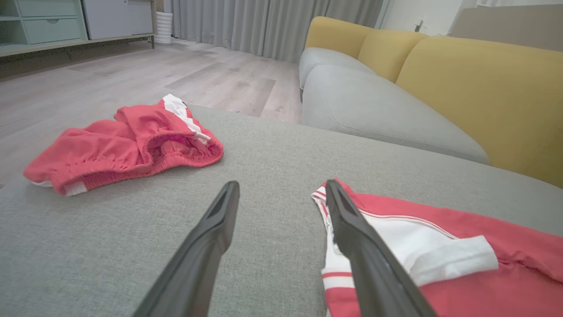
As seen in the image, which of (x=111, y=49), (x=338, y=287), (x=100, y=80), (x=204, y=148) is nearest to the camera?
(x=338, y=287)

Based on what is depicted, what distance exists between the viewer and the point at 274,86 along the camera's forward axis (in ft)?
7.020

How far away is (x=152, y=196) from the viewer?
0.753 ft

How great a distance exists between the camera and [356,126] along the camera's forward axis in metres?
0.648

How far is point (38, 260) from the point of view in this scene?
161 millimetres

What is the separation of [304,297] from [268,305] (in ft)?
0.099

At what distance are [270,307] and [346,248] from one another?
0.122m

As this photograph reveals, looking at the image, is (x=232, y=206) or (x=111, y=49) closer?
(x=232, y=206)

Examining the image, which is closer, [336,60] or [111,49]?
[336,60]

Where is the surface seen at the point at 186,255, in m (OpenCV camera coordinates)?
(-0.028, 0.029, 0.064)

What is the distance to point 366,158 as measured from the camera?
37.2cm

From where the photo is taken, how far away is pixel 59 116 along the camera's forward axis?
102.4cm

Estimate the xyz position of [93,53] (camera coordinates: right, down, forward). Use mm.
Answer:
(-1729, -968, 1996)

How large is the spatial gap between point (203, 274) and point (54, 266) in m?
0.192

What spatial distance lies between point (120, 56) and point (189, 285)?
2.677 m

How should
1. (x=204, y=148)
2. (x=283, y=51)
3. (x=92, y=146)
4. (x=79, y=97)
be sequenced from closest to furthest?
1. (x=92, y=146)
2. (x=204, y=148)
3. (x=79, y=97)
4. (x=283, y=51)

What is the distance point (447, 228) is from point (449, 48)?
1.242 m

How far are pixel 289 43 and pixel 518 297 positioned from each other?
381.2cm

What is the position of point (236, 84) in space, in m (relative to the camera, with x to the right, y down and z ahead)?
(-0.388, -0.643, 1.955)

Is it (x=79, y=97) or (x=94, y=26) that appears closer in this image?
(x=79, y=97)

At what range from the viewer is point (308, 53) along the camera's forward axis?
221.1 cm

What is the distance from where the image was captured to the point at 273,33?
3420 millimetres

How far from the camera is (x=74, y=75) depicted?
4.850 feet
